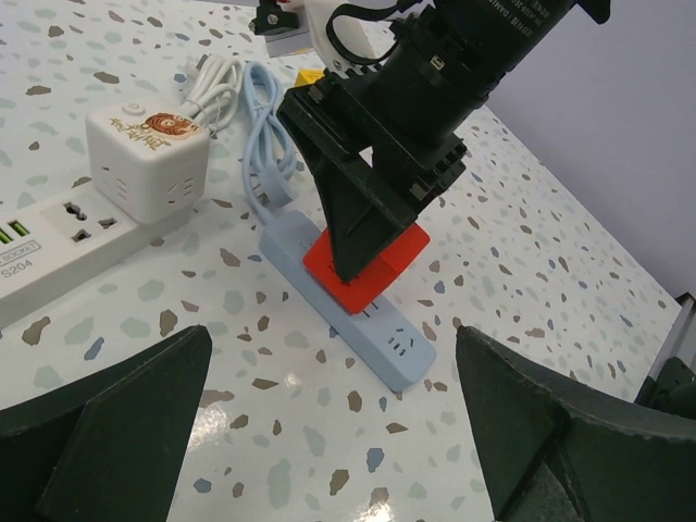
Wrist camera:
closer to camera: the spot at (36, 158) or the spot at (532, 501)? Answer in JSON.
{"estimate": "spot at (532, 501)"}
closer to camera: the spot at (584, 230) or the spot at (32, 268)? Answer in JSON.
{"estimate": "spot at (32, 268)"}
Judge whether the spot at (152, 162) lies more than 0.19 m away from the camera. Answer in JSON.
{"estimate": true}
